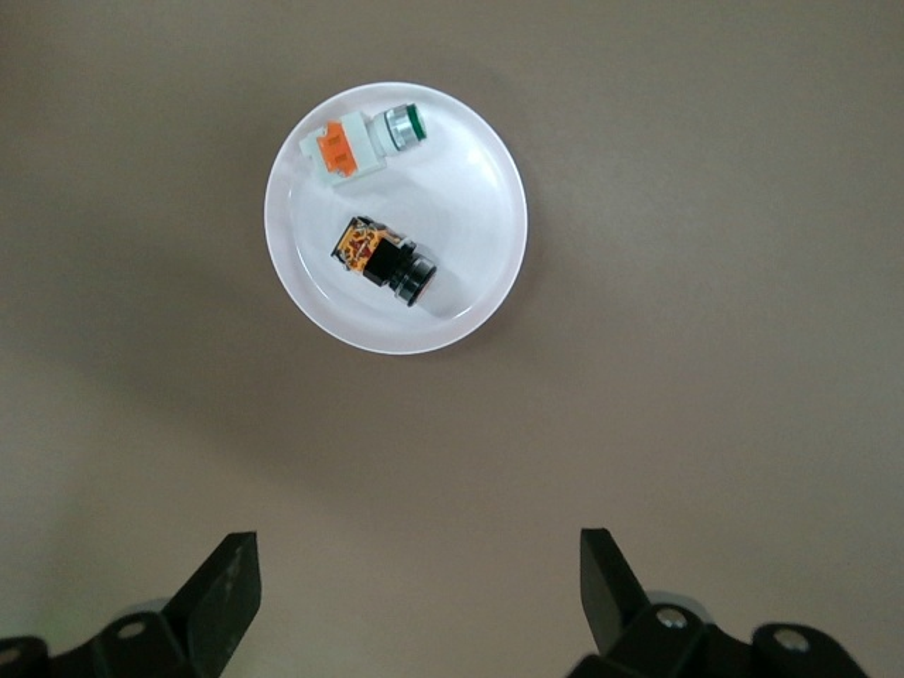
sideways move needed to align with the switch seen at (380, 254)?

left: 3.8 centimeters

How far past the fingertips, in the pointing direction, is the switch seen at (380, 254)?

~21.9 centimeters

